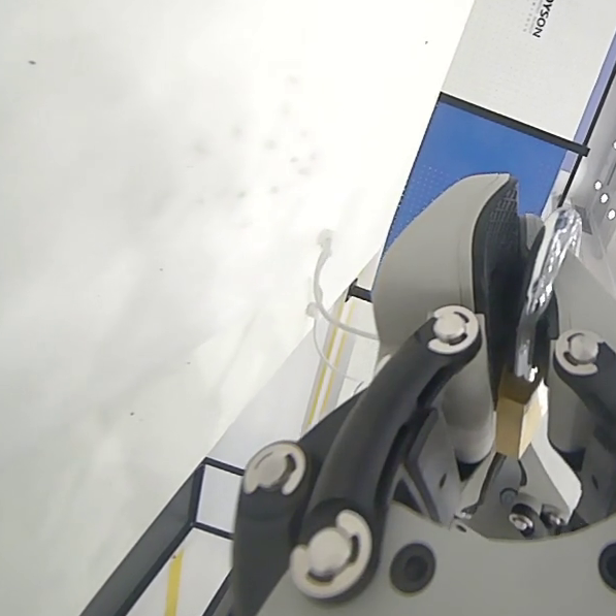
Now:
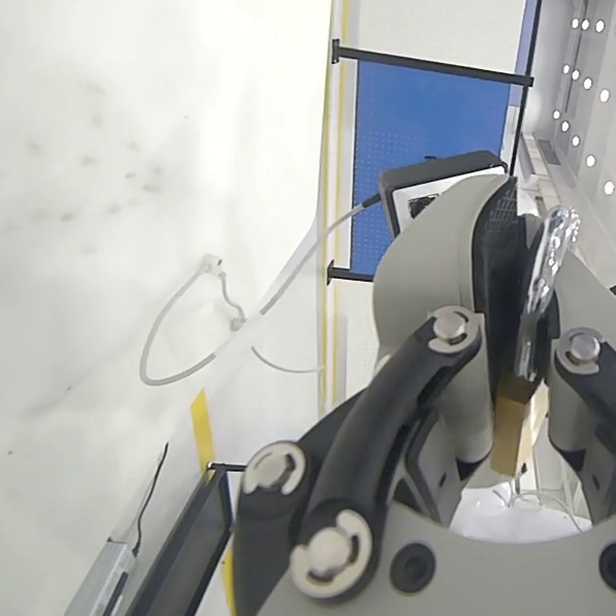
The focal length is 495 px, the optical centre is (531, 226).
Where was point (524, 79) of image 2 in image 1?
[580, 148]
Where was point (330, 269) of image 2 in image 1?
[352, 287]
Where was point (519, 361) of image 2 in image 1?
moved
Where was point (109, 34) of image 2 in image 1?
[316, 66]
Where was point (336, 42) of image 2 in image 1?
hidden
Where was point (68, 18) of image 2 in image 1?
[297, 48]
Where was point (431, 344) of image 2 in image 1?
on the gripper
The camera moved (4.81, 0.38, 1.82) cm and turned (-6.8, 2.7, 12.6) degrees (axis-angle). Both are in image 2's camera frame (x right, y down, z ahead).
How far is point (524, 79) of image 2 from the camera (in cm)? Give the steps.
Same point in image 1: (580, 148)
Lens distortion: small
Without the rotation = (580, 148) rotated by (6.8, -2.7, -12.6) degrees = (533, 81)
Disparity in x = 533 - 524 = 9 px, too small to triangulate
Depth: about 287.6 cm
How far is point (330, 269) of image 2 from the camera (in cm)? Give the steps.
Same point in image 1: (352, 287)
Lens distortion: small
Without the rotation = (352, 287) rotated by (6.8, -2.7, -12.6) degrees = (339, 269)
Disparity in x = 339 - 330 = 9 px, too small to triangulate
Depth: about 321.0 cm
